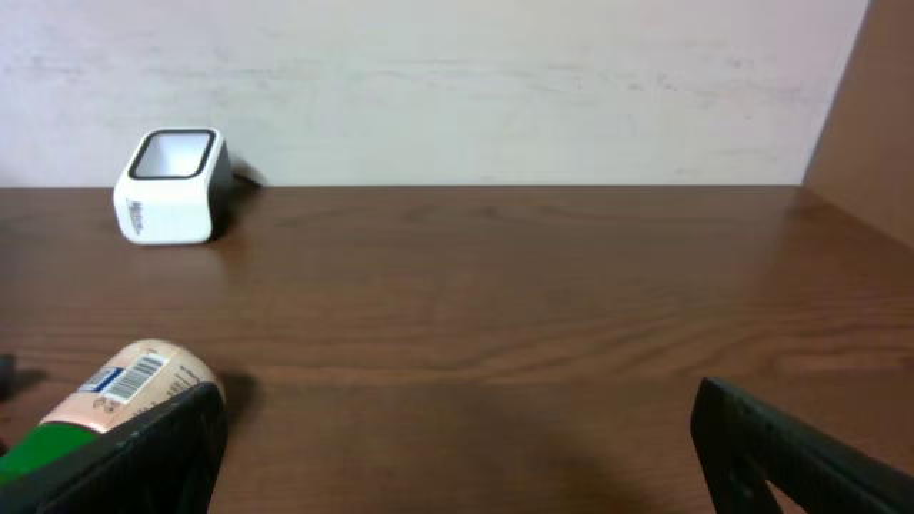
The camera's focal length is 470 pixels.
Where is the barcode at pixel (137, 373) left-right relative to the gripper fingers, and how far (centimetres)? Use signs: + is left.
15.9
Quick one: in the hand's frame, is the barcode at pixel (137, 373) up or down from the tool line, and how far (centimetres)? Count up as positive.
-7.8
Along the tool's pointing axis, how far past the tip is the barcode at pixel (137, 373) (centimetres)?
11.2
